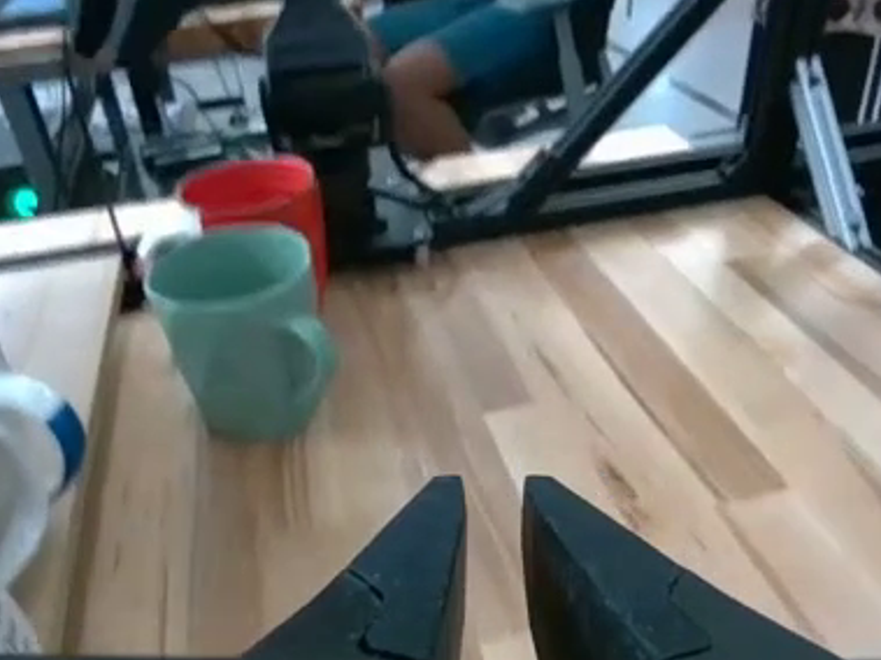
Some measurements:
If the image were rotated by four quarter turns, would the green mug near column 228, row 331 sit on the left or right? left
If the green mug near column 228, row 331 were dragged vertically to the bottom of the photo, would the bottom-right quarter contain it? no
